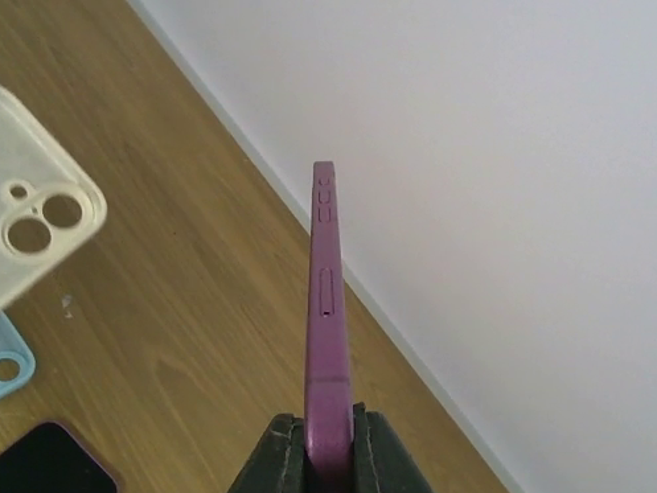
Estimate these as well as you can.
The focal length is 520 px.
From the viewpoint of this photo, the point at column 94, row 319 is 15in away.
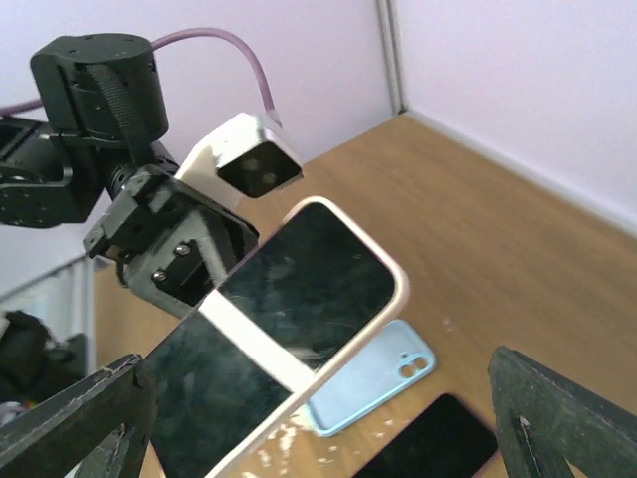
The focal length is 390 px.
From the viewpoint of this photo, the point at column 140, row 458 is 4in away.
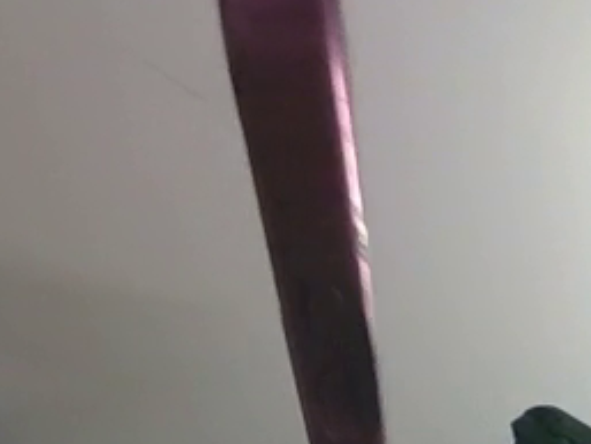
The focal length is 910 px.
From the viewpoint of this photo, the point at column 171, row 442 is 33in away.
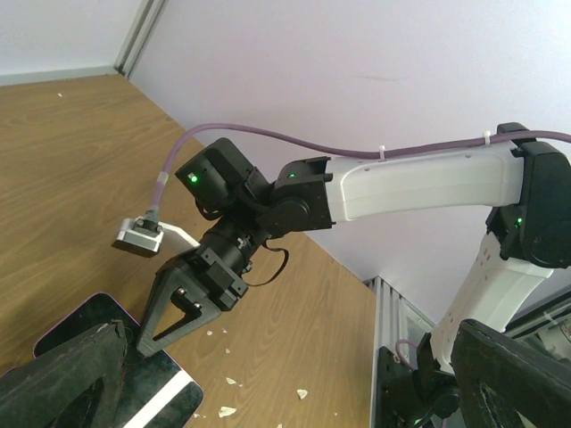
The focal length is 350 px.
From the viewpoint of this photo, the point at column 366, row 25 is 24in away.
